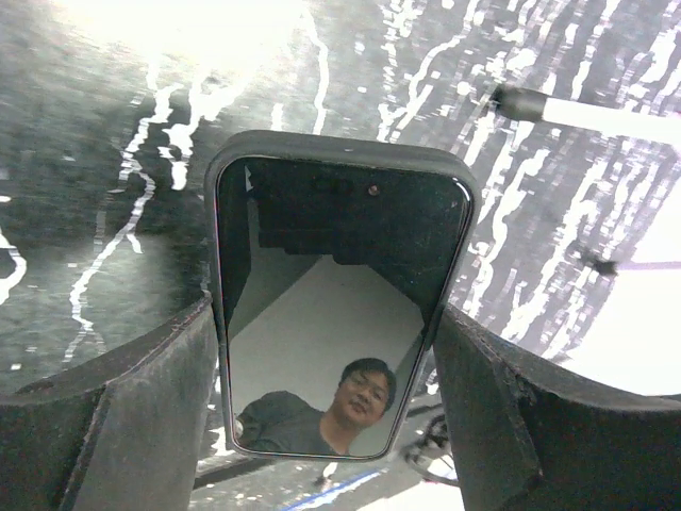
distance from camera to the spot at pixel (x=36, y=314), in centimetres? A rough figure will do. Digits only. 16
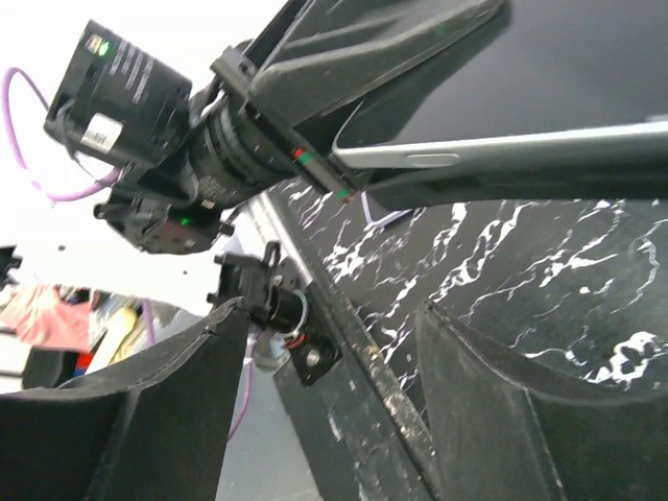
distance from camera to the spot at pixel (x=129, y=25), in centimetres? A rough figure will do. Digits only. 54
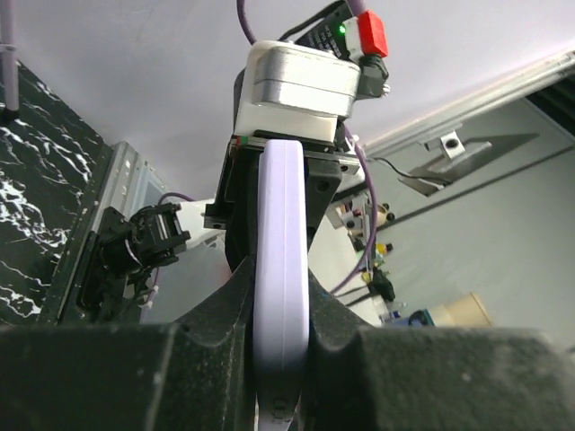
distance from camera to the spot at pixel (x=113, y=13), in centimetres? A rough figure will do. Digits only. 55
